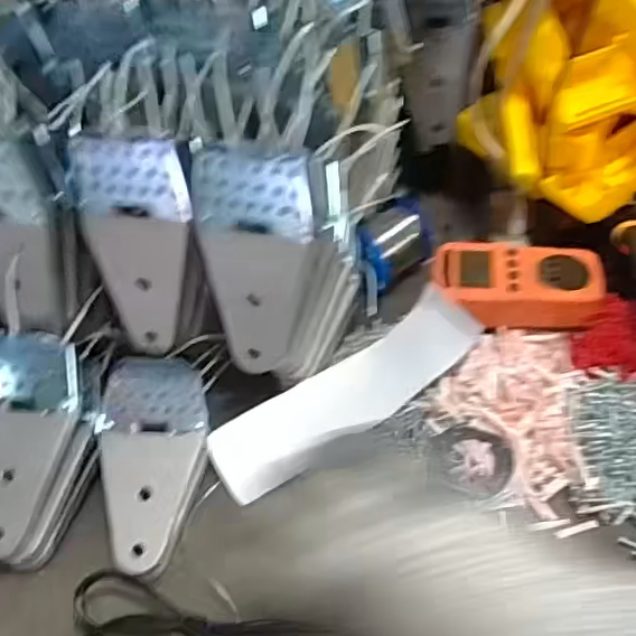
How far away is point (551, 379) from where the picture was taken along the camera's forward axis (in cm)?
47.5

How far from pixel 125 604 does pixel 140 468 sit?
87mm

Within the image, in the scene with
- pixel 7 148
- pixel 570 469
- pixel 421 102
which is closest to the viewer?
pixel 7 148

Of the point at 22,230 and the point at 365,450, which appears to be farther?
the point at 365,450

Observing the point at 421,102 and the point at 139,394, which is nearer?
the point at 139,394

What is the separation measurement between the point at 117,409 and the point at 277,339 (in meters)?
0.119

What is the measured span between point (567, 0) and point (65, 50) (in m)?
0.416

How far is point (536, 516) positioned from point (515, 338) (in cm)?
14.3

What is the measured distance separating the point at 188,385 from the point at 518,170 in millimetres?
315

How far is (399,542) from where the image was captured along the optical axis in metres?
0.225

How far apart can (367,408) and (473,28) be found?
329 mm

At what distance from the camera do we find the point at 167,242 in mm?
423

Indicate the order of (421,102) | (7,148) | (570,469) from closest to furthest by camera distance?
1. (7,148)
2. (570,469)
3. (421,102)

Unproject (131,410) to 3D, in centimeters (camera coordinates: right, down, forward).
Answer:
(-12.6, 6.7, 44.4)

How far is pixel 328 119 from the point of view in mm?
471

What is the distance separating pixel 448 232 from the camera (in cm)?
65.5

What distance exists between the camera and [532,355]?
49.1 centimetres

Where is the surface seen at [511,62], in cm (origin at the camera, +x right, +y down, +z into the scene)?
(15.0, -18.7, 53.0)

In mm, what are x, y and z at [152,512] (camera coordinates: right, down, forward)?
(-107, 129, 411)

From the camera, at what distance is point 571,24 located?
621 mm

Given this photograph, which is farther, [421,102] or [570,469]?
[421,102]

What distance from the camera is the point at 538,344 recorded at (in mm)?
499

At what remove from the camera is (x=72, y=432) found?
427mm
